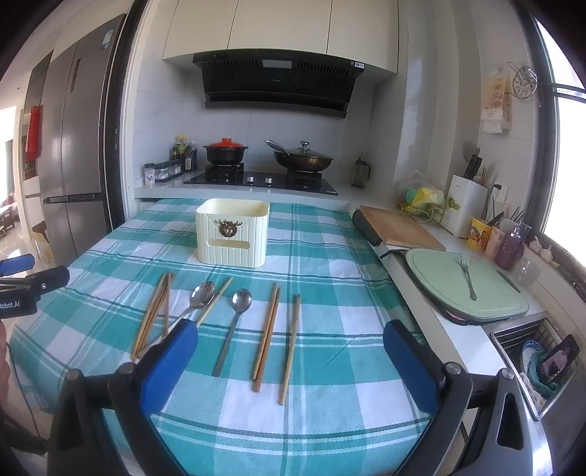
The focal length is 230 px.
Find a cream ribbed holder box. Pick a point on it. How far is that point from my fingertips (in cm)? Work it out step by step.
Where the fingertips would meet: pixel (291, 315), depth ≈ 12.9 cm
Cream ribbed holder box: pixel (233, 229), depth ≈ 46.2 cm
Forward = object depth − fingertip depth = 46.2 − 12.9 = 33.3 cm
Right of the fingertips ≈ -11.9 cm
Down from the fingertips ≈ -8.8 cm
Distance = √(forward² + right² + down²) = √(33.3² + (-11.9)² + (-8.8)²) = 36.4 cm
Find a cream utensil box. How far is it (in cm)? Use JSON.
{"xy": [467, 197], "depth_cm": 66.8}
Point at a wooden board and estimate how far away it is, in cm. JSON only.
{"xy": [397, 229], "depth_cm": 63.3}
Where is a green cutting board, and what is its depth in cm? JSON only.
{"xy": [438, 271], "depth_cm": 43.2}
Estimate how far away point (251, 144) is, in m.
1.333
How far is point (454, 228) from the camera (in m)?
0.753
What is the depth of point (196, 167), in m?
1.351
